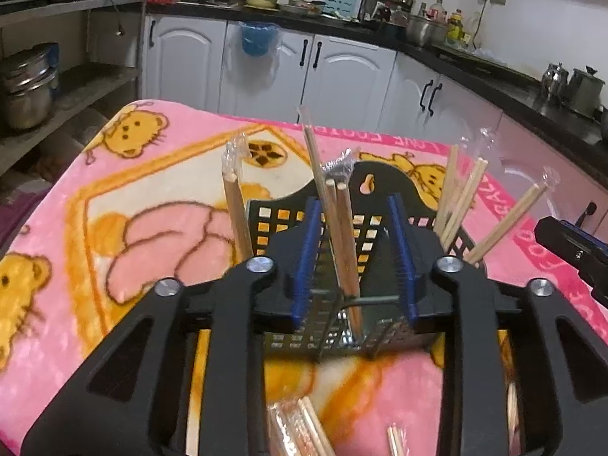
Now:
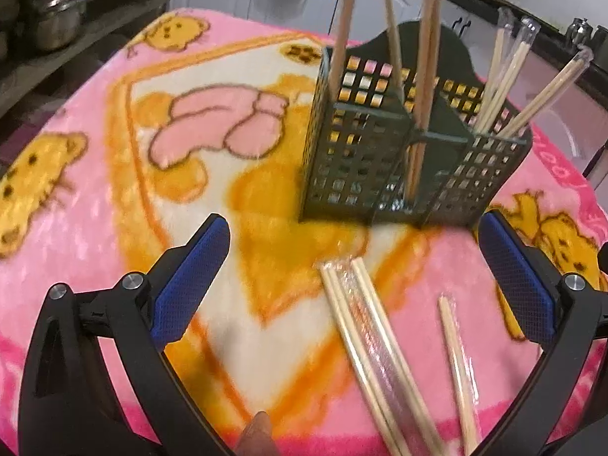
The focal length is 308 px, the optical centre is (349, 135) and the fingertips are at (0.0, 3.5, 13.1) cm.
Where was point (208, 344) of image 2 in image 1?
out of view
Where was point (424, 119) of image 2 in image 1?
[353, 287]
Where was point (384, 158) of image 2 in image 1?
[317, 319]
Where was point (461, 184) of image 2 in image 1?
[407, 325]
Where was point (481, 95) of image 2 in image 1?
[433, 223]
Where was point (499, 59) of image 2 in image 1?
[453, 179]
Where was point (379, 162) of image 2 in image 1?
[312, 322]
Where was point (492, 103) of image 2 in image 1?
[447, 228]
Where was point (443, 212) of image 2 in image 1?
[395, 342]
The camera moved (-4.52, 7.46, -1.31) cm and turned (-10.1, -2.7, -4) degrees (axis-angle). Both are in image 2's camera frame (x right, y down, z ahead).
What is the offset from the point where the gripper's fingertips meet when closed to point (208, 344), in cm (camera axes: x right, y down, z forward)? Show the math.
Match in image 1: out of view, so can't triangulate
Depth by eye: about 13.7 cm
Right of the camera: about -8.4 cm
Down from the camera: about 12.4 cm
Offset = (right, down, depth) - fingertips = (-8.4, 12.4, 13.7) - (0.0, 3.5, 13.1) = (-8.4, 8.9, 0.6) cm
If I closed now, would that point be between the fingertips? no
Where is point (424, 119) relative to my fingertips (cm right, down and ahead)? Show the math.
Match in image 1: (353, 287)
Lens distortion: too large to triangulate
Depth by eye: about 20.1 cm
Right of the camera = (x - centre x) * depth / focal length = (424 - 349) * 20.1 / 308 = 4.9 cm
Down from the camera = (y - centre y) * depth / focal length = (119 - 135) * 20.1 / 308 = -1.0 cm
Offset = (right, down, depth) - fingertips = (4.9, -1.0, 20.1) - (0.0, 3.5, 13.1) = (4.9, -4.5, 7.0) cm
If I closed now, would that point be between the fingertips? no
